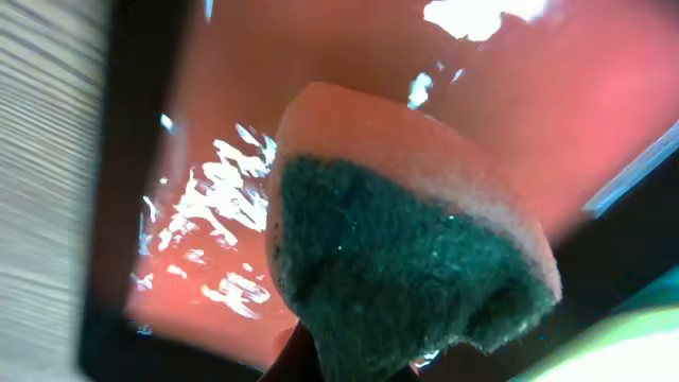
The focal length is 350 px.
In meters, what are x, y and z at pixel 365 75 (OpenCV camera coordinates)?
(0.009, -0.041, 0.120)

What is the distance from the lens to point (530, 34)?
0.109 m

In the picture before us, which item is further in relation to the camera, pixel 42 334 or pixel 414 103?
pixel 42 334

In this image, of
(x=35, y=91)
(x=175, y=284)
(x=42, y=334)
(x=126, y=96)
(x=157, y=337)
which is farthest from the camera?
(x=42, y=334)

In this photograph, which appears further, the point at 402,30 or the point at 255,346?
the point at 255,346

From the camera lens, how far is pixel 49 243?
0.608 feet

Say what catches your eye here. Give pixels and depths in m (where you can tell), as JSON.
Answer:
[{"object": "sponge", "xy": [408, 255]}, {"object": "red tray", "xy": [350, 64], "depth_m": 0.118}]

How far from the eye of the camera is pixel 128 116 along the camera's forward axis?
0.372ft

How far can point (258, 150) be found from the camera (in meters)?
0.139

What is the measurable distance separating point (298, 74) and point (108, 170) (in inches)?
2.89

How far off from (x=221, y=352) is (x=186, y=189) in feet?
0.399

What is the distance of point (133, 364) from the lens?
0.632 ft

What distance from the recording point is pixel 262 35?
11.5 cm

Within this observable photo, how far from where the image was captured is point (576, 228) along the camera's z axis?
0.145m

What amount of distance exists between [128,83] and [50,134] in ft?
0.248

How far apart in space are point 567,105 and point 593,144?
2.1cm

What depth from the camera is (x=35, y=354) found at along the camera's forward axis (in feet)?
0.820

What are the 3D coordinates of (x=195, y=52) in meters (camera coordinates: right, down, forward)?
(-0.050, -0.048, 0.119)
